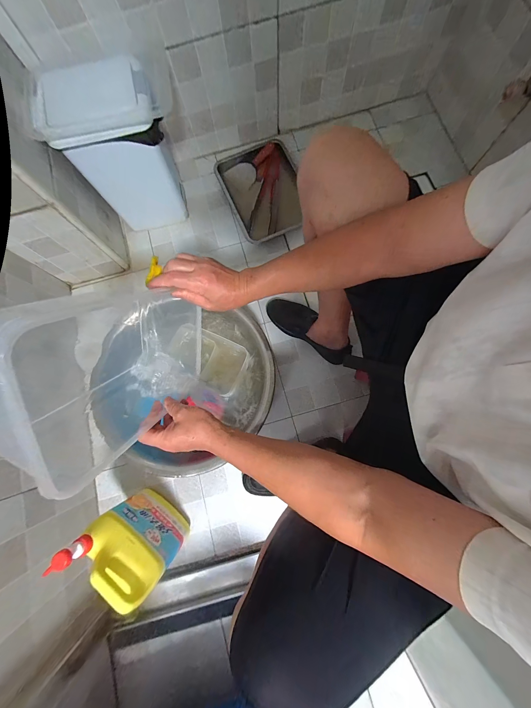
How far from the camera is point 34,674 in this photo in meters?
0.46

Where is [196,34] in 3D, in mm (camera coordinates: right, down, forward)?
(-173, -803, 641)

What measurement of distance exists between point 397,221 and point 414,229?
0.03 meters

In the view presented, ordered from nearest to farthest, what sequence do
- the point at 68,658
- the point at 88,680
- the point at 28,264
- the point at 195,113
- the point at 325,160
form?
1. the point at 325,160
2. the point at 68,658
3. the point at 88,680
4. the point at 28,264
5. the point at 195,113

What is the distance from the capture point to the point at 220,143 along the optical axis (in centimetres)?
89.3

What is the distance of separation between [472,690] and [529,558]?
0.26 meters

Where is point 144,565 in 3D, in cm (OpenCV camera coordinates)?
(-23.4, 40.9, 49.3)

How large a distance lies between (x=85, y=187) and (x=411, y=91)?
3.803ft

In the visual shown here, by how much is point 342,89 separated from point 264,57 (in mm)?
276

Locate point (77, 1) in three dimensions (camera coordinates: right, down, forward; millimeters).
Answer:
(-399, -745, 540)

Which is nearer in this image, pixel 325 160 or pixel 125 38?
pixel 325 160

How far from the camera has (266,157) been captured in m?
0.90

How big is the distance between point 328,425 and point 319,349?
0.725 feet

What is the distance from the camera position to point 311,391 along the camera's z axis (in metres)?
0.77

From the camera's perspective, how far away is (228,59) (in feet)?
2.35

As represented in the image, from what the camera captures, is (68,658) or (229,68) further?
(229,68)

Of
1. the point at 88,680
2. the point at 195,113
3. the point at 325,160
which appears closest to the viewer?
the point at 325,160

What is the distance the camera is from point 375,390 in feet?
1.53

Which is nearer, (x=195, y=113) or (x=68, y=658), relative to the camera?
(x=68, y=658)

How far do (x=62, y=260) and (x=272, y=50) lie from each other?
2.801 feet

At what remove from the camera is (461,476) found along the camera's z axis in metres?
0.28

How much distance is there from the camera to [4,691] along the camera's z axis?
421 millimetres

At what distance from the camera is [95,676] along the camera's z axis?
580 mm
